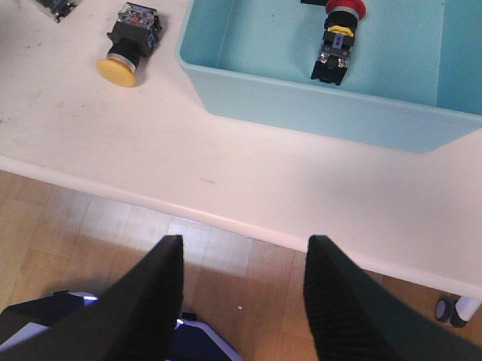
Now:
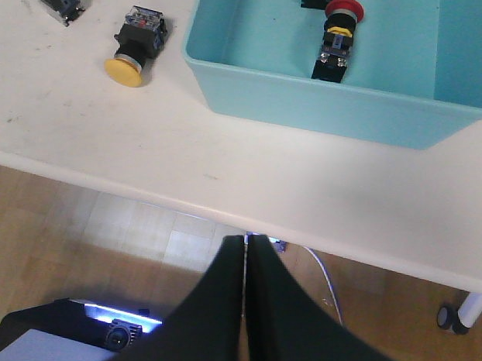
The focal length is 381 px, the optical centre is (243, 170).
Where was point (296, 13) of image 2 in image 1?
[295, 9]
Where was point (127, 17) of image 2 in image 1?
[120, 14]
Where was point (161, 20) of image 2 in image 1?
[155, 17]
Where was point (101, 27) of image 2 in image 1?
[94, 24]
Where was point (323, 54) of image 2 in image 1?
[323, 54]
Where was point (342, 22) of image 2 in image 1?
[343, 20]
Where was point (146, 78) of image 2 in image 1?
[141, 77]
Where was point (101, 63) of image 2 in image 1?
[94, 63]
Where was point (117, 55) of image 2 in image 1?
[110, 54]
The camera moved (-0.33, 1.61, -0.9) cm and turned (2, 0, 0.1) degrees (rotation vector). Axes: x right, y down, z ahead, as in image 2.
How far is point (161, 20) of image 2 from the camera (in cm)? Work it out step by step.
Same point in image 1: (155, 17)
Lens distortion: small
With the camera's turn undone = (155, 17) rotated by (-2, 0, -0.1) degrees = (156, 32)
Disparity in y = 32 - 20 = 12 px
Pixels from centre = 32 - 170 = -138 px
Depth = (focal length * move down - pixels from centre * move ahead) / disparity = (381 * 1.61 - (-138) * (-0.9)) / 12 = (613.41 - 124.2) / 12 = 489.21 / 12 = 40.8 cm
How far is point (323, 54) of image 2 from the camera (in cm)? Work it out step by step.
Same point in image 1: (323, 54)
Lens distortion: small
With the camera's turn undone = (323, 54) rotated by (-2, 0, -0.1) degrees = (322, 68)
Disparity in y = 68 - 54 = 14 px
Pixels from centre = 68 - 170 = -102 px
Depth = (focal length * move down - pixels from centre * move ahead) / disparity = (381 * 1.61 - (-102) * (-0.9)) / 14 = (613.41 - 91.8) / 14 = 521.61 / 14 = 37.3 cm
